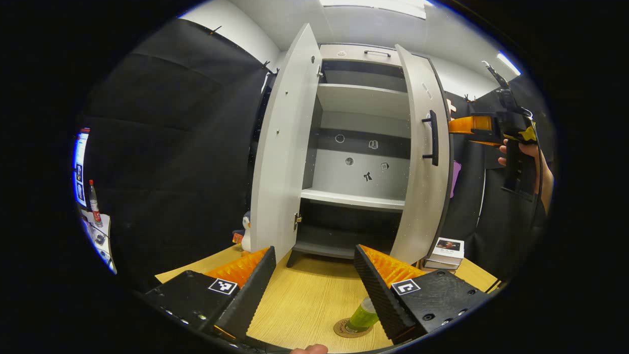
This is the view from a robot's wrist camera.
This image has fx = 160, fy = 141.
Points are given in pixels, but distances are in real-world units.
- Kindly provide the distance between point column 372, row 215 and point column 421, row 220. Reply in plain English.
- About 342 mm.
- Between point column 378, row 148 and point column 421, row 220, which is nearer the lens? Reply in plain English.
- point column 421, row 220
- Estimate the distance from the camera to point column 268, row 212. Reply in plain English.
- I'd say 262 mm.
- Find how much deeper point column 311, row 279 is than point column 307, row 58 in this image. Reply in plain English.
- It's 94 mm farther away.
